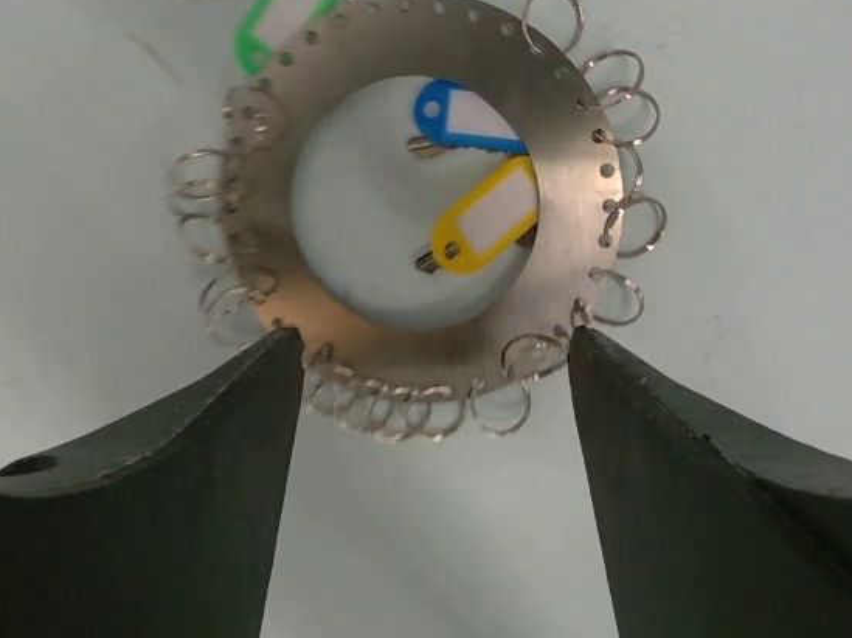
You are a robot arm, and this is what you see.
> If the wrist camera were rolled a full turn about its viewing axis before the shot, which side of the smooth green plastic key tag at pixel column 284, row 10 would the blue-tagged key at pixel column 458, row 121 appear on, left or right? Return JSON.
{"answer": "right"}
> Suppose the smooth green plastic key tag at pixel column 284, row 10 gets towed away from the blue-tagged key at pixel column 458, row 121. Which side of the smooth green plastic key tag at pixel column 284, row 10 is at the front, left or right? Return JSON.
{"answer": "left"}
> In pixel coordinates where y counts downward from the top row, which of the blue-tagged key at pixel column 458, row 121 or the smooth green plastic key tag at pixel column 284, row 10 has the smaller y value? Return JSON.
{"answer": "the smooth green plastic key tag"}
